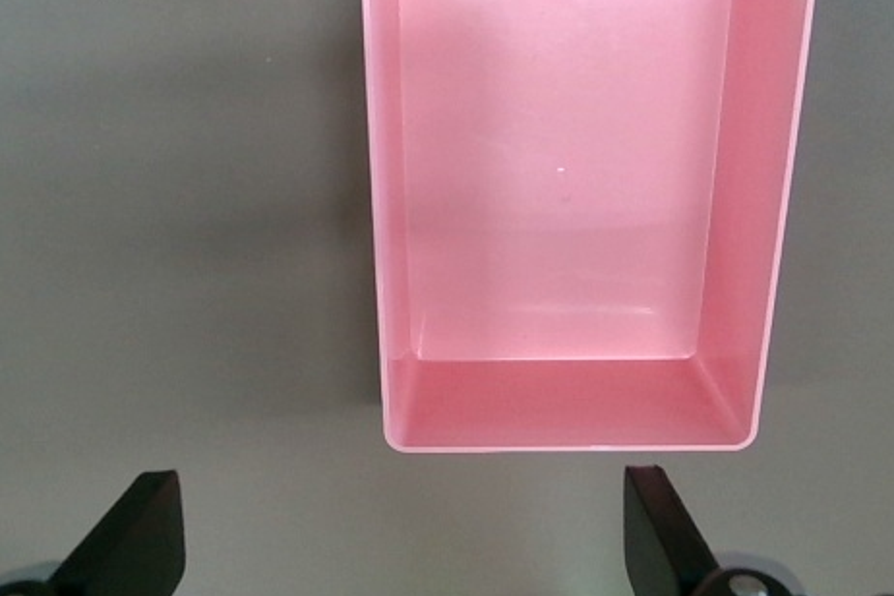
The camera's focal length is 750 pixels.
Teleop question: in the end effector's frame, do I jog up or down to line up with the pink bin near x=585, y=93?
up
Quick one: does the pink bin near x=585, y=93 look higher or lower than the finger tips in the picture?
higher
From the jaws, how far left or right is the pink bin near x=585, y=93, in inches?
right by 4.1 inches
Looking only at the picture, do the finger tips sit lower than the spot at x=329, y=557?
no
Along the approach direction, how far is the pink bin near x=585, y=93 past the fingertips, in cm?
about 35.9 centimeters
